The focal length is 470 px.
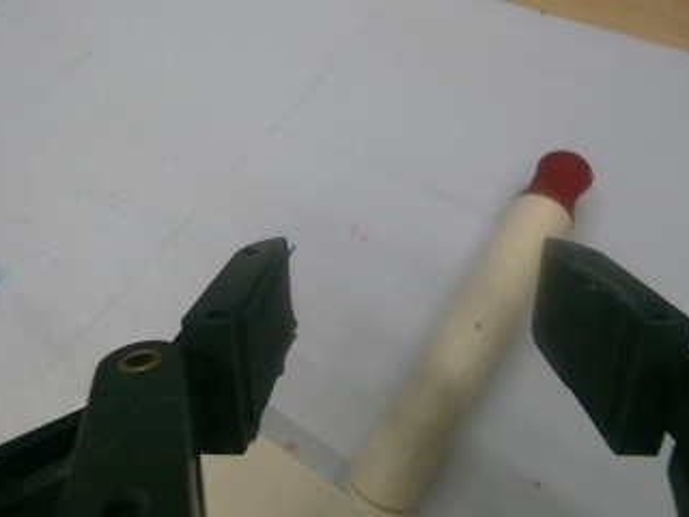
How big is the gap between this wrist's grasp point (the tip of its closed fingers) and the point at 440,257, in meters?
0.068

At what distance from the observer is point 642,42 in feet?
0.781

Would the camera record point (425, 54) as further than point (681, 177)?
Yes

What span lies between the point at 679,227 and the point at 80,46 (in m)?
0.303

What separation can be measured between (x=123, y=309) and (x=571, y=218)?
0.554 ft

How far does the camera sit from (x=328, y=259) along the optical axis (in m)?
0.178

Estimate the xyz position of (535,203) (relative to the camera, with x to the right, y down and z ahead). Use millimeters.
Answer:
(71, -20, 170)

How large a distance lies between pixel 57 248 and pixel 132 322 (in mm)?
49

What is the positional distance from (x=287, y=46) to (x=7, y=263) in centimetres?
16.4

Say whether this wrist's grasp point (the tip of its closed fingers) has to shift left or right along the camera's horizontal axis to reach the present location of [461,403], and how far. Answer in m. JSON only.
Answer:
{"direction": "right", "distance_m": 0.020}

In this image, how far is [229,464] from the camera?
142mm

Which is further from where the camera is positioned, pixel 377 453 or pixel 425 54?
pixel 425 54

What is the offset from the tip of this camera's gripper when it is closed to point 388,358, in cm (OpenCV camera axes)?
(-0.2, 2.7, 4.5)

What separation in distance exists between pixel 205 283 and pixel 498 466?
11.7cm

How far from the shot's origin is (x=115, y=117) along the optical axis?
0.743ft

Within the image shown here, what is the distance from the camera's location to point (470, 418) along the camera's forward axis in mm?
144

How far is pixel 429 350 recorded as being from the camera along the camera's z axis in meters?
0.152

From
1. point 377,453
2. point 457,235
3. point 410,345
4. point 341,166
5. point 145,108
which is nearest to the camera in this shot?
point 377,453

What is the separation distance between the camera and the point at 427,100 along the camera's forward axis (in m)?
0.222

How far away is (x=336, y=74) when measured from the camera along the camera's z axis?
236 millimetres

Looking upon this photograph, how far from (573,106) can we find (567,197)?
0.227 ft

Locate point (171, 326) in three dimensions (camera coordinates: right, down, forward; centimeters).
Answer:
(-6.0, 2.4, 16.7)

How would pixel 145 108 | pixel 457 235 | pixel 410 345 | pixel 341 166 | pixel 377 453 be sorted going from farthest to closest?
pixel 145 108
pixel 341 166
pixel 457 235
pixel 410 345
pixel 377 453

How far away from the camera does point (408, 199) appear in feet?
0.627

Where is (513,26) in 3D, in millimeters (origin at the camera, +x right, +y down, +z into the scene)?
(93, -127, 250)

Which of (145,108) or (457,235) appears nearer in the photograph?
(457,235)

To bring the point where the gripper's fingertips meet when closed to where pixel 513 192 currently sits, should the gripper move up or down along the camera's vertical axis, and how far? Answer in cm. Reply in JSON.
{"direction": "up", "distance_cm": 3.4}
